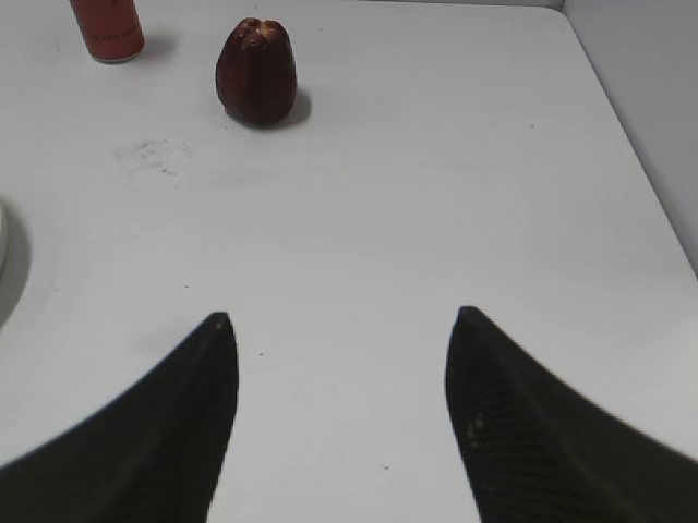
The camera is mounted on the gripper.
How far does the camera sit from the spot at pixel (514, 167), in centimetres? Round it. 44 centimetres
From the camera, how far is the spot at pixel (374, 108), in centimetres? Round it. 49 centimetres
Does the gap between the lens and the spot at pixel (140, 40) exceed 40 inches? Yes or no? No
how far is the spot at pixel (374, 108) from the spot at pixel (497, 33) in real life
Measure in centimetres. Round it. 19 centimetres
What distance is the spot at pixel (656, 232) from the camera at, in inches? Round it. 15 inches
